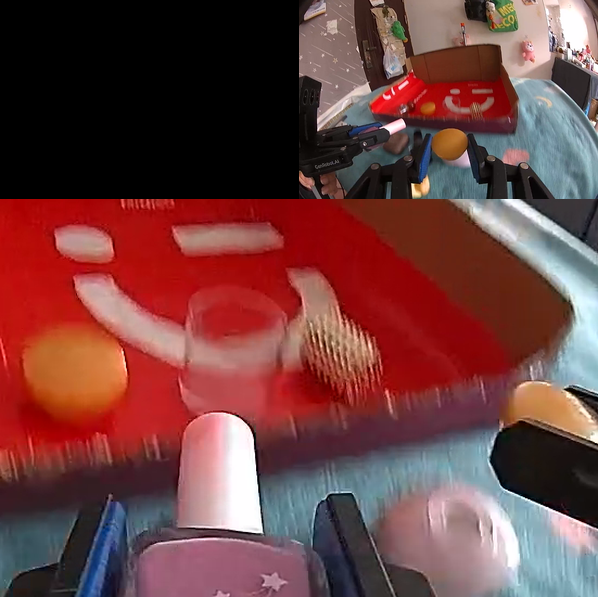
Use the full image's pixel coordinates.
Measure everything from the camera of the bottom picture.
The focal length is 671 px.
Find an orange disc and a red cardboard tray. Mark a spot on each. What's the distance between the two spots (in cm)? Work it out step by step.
Orange disc: at (72, 374), depth ≈ 23.5 cm
Red cardboard tray: at (5, 499), depth ≈ 18.2 cm
Gap across the image ≈ 3.5 cm
Depth gap = 23.5 − 18.2 = 5.3 cm
Total distance = √(gap across the image² + depth gap²) = √(3.5² + 5.3²) = 6.4 cm
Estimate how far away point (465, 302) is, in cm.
30.9
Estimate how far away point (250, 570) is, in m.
0.10
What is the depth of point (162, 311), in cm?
31.3
